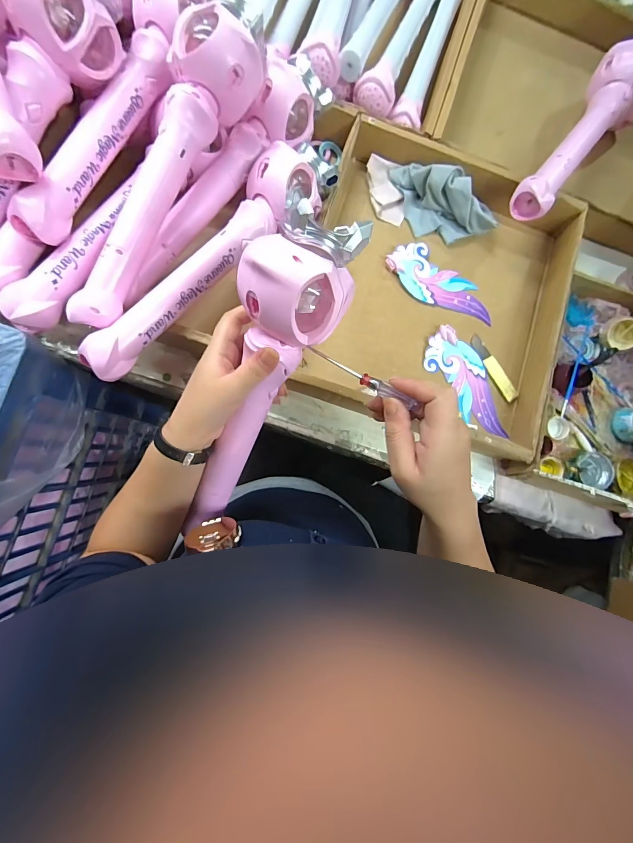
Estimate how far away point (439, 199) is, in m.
0.46
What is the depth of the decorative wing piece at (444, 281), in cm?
50.0
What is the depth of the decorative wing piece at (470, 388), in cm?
48.3
